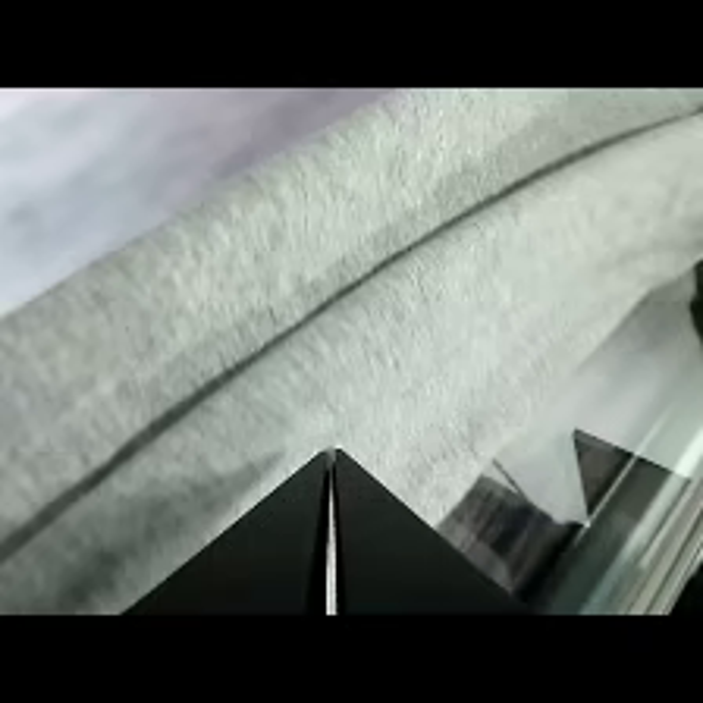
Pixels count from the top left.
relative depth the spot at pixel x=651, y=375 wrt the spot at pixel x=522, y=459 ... 11.0 cm
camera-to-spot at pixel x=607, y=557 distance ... 50.8 cm
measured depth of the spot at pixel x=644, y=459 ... 52.6 cm
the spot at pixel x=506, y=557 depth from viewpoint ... 39.8 cm
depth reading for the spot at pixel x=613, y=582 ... 52.4 cm
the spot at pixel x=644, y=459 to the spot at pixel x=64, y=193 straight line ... 47.5 cm
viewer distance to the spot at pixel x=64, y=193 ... 15.2 cm
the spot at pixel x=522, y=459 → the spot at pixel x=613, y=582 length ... 21.5 cm
